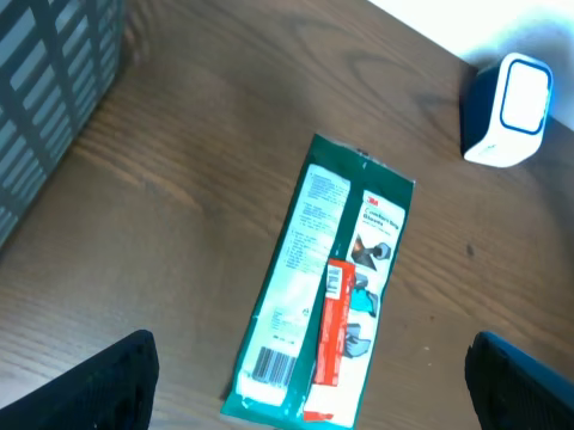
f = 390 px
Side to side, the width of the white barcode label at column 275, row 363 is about four centimetres.
